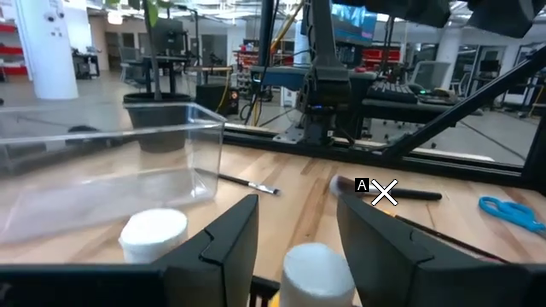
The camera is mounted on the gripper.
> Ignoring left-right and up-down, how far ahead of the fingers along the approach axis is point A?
Still 9.6 inches.
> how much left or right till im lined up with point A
For point A: 5.5 inches right.
